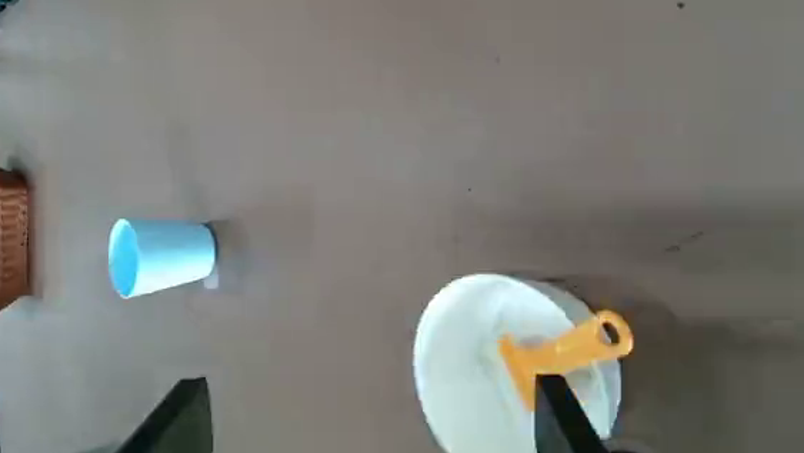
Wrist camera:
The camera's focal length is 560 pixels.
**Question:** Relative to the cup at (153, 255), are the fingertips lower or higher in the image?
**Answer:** lower

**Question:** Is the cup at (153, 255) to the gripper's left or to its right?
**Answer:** left

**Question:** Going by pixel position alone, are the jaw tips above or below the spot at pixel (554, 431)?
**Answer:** above

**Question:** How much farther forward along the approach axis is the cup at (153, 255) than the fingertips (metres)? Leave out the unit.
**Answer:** 0.352

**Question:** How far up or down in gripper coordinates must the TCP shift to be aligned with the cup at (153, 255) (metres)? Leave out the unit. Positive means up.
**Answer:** -0.051

